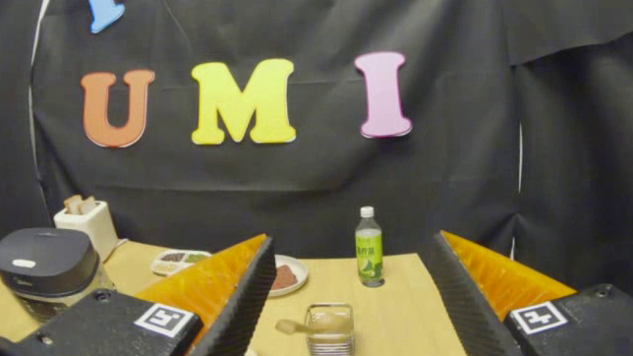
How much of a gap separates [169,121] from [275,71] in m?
0.410

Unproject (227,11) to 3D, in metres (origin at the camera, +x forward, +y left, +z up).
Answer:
(0.915, 0.327, 0.631)

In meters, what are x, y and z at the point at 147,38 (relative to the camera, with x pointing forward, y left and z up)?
(0.908, 0.625, 0.520)

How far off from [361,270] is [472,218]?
47.9 cm

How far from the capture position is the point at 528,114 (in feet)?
2.716

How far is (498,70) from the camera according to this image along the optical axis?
0.861 m

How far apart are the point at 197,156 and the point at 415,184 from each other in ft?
2.343

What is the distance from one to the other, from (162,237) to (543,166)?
4.200ft

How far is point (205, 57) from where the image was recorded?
0.953m

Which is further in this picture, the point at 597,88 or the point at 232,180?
the point at 232,180

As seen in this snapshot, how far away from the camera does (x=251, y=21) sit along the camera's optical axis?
925 millimetres

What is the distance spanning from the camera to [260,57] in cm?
95.7

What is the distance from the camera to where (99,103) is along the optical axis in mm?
928

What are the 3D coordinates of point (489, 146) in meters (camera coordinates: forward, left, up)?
(0.910, -0.562, 0.097)

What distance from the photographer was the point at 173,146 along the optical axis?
0.980m

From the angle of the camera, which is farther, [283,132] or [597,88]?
[283,132]

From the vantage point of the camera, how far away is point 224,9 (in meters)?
0.913

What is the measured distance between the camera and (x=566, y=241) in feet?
2.356

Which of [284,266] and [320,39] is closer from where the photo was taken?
[284,266]

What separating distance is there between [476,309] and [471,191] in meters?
0.965

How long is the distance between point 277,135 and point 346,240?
44.7 cm
